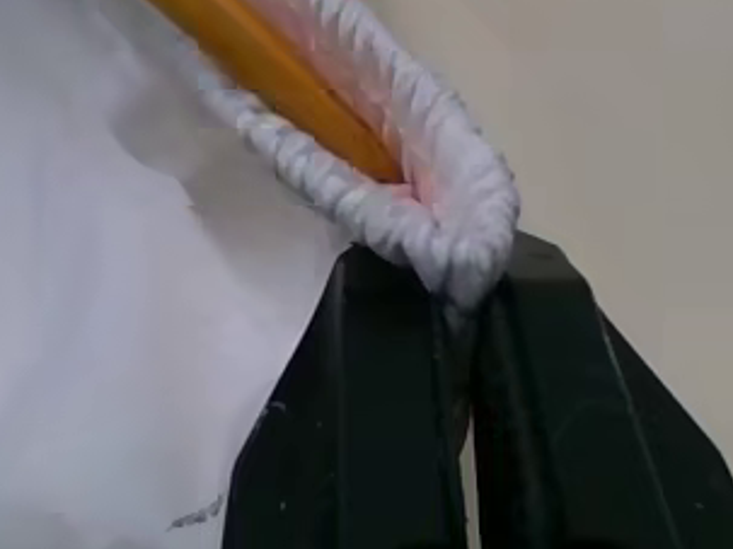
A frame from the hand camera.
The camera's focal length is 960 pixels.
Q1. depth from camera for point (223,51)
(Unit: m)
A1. 0.096 m

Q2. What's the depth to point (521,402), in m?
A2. 0.069 m

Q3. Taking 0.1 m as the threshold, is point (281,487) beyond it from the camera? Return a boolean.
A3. false

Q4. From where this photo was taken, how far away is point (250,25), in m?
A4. 0.095 m

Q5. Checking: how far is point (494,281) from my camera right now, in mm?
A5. 77 mm

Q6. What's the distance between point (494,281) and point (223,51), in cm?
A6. 3.9 cm

